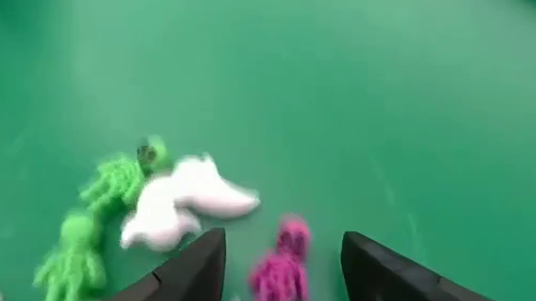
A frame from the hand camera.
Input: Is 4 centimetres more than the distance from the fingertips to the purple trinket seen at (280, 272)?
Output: yep
